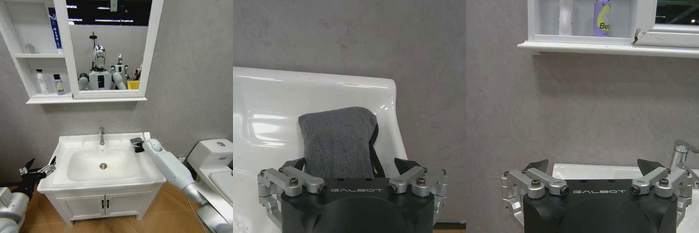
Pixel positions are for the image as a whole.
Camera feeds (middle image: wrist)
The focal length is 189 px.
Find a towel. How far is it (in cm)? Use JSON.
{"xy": [338, 141], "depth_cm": 21.3}
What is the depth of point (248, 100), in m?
0.265
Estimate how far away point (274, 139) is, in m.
0.259
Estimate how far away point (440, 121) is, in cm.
37.4
